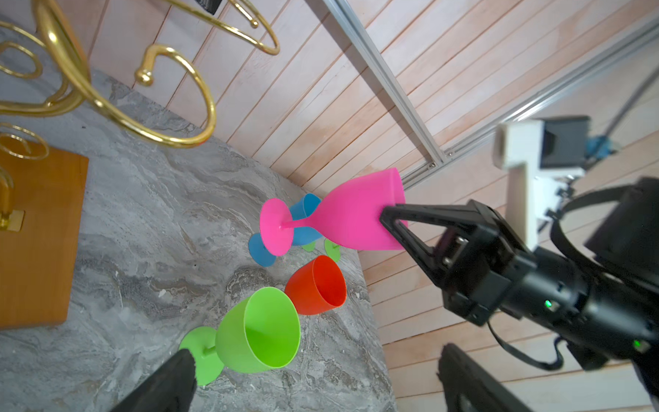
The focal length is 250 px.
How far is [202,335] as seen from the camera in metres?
0.362

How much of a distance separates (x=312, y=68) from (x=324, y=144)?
0.206 meters

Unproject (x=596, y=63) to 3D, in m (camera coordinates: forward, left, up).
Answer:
(0.688, -0.674, 0.336)

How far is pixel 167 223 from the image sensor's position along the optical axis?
0.404 meters

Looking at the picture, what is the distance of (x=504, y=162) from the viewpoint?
191 mm

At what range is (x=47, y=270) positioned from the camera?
25.5 cm

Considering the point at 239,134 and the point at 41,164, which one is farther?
the point at 239,134

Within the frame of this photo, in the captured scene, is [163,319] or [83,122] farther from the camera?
[83,122]

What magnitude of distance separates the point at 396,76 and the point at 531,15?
0.976 feet

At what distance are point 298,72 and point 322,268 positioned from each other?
16.09 inches

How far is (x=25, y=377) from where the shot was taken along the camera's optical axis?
220mm

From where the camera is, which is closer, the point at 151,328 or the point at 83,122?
the point at 151,328

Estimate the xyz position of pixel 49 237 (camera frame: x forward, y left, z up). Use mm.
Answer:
(269, 326, -34)

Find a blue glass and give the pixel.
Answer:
[306,212]

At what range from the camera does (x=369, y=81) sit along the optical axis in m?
0.628

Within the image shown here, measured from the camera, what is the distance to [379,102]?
677mm

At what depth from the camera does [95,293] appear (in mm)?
290

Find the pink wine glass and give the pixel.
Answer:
[352, 216]

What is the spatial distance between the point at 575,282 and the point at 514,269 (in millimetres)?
64
